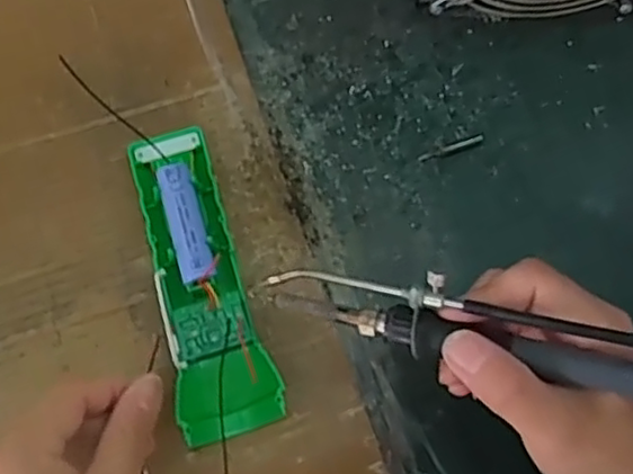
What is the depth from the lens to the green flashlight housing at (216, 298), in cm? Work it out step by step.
Edge pixels: (141, 139), (237, 436)
Physical size across the view ≈ 16.2 cm
Size in pixels = √((237 − 141)² + (436 − 139)²) = 312 px
Focal length ≈ 720 px
Distance = focal length × physical size / size in pixels = 720 × 16.2 / 312 = 37.4 cm
